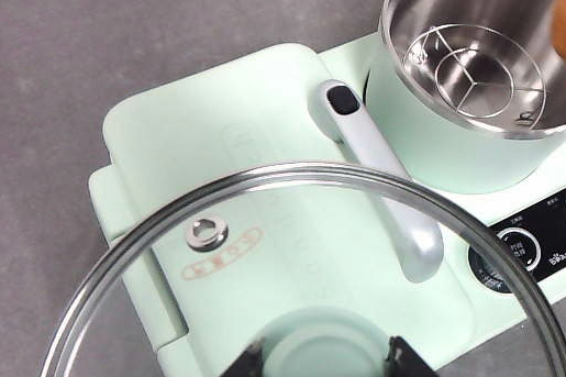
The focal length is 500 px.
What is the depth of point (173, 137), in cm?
33.8
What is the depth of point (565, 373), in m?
0.155
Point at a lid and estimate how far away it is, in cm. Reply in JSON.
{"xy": [279, 254], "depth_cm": 31.5}
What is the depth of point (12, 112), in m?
0.431
